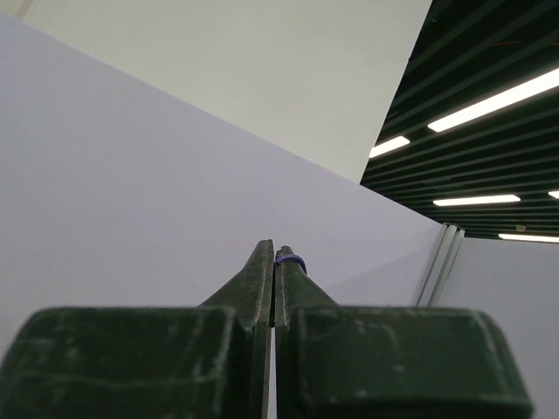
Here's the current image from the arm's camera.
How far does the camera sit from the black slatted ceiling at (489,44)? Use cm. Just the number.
182.0
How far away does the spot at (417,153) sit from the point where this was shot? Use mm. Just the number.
3354
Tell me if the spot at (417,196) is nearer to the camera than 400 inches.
Yes
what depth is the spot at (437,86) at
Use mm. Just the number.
2417
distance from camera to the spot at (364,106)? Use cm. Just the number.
78.5
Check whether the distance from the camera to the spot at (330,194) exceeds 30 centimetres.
Yes
